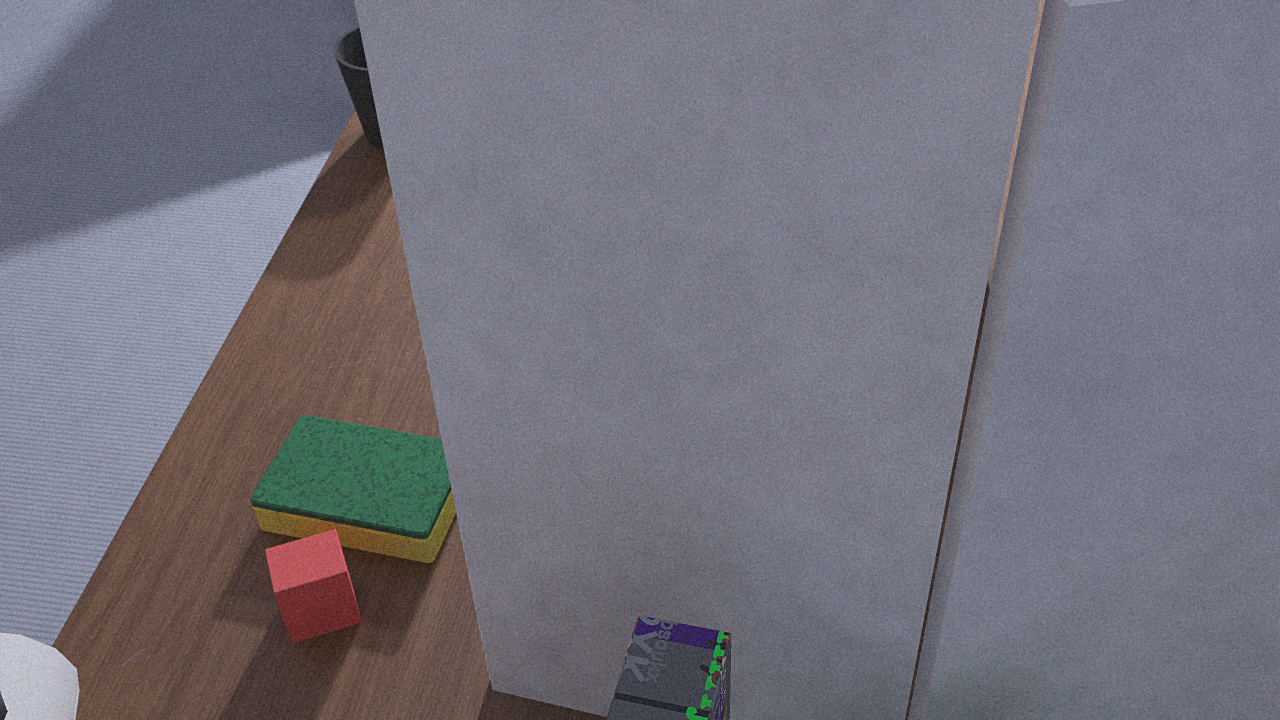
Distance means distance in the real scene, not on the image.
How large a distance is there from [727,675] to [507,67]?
0.24 m

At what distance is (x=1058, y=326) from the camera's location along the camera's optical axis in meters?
0.44

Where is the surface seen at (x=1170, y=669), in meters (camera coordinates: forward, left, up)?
(0.605, -0.234, -0.137)

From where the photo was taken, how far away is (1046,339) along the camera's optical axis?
1.456 ft

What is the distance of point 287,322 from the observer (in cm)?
90.9

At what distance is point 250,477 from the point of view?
0.81 metres

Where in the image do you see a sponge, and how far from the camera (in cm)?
(359,488), 76.6 cm

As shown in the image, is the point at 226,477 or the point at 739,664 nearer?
the point at 739,664

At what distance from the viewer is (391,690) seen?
703 mm

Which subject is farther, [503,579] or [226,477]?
[226,477]

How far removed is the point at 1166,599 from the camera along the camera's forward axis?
564 mm

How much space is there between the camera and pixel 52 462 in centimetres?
186.7

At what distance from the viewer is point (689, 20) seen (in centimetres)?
40.0

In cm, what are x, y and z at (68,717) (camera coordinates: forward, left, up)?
(57.5, 24.0, -15.0)

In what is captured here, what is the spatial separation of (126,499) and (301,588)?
1227 mm

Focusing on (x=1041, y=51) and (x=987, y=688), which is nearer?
(x=1041, y=51)

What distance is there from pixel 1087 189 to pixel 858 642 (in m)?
0.25

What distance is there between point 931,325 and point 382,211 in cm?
61.5
